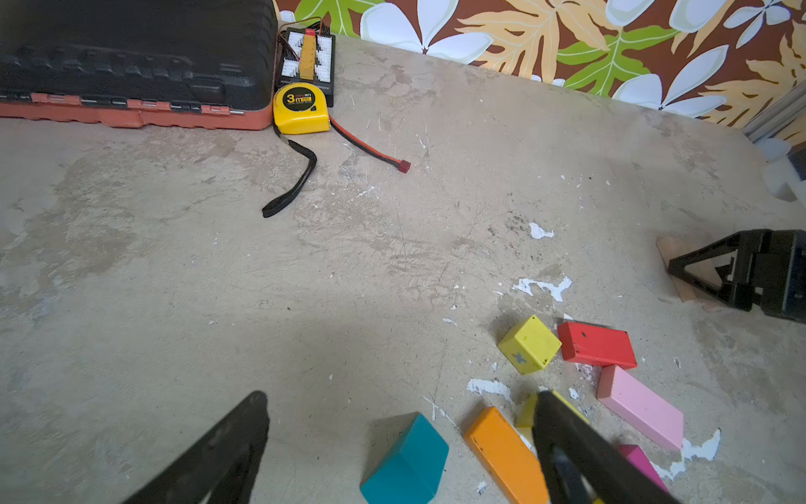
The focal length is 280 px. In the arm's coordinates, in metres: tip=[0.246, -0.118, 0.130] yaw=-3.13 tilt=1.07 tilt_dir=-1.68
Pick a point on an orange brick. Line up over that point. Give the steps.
Orange brick: pixel (499, 448)
Spot straight below the gripper: (362, 434)
Error right in the image ~ 0.092 m
Error up in the image ~ -0.008 m
Image right, in the arm's axes = (cos(yaw), sin(yaw)) = (cos(-3.13), sin(-3.13)) = (-1.000, -0.012)
Image up, in the arm's axes = (-sin(yaw), cos(yaw)) = (0.012, -1.000)
Move = error right * image right + error up * image up = 0.092 * (-1.000, -0.012) + (-0.008) * (0.012, -1.000) = (-0.092, 0.007) m
Goal = tip + move = (0.246, -0.118) + (-0.092, 0.007) = (0.154, -0.111) m
Length of the move = sqrt((-0.092)**2 + 0.007**2) = 0.092 m
Already lined up (within 0.02 m)? 0.092 >= 0.02, so no
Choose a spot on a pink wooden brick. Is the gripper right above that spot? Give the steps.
Pink wooden brick: pixel (622, 392)
Spot straight below the gripper: (362, 434)
Error right in the image ~ 0.207 m
Error up in the image ~ 0.026 m
Image right, in the arm's axes = (cos(yaw), sin(yaw)) = (cos(-3.13), sin(-3.13)) = (-1.000, -0.012)
Image up, in the arm's axes = (-sin(yaw), cos(yaw)) = (0.012, -1.000)
Move = error right * image right + error up * image up = 0.207 * (-1.000, -0.012) + 0.026 * (0.012, -1.000) = (-0.207, -0.028) m
Goal = tip + move = (0.246, -0.118) + (-0.207, -0.028) = (0.039, -0.146) m
Length of the move = sqrt((-0.207)**2 + (-0.028)**2) = 0.209 m
Lined up (within 0.02 m)? 0.209 >= 0.02, so no
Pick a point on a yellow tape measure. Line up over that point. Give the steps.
Yellow tape measure: pixel (300, 106)
Spot straight below the gripper: (362, 434)
Error right in the image ~ -0.089 m
Error up in the image ~ 0.285 m
Image right, in the arm's axes = (cos(yaw), sin(yaw)) = (cos(-3.13), sin(-3.13)) = (-1.000, -0.012)
Image up, in the arm's axes = (-sin(yaw), cos(yaw)) = (0.012, -1.000)
Move = error right * image right + error up * image up = -0.089 * (-1.000, -0.012) + 0.285 * (0.012, -1.000) = (0.092, -0.284) m
Goal = tip + move = (0.246, -0.118) + (0.092, -0.284) = (0.338, -0.402) m
Length of the move = sqrt(0.092**2 + (-0.284)**2) = 0.299 m
Already lined up (within 0.02 m)? 0.299 >= 0.02, so no
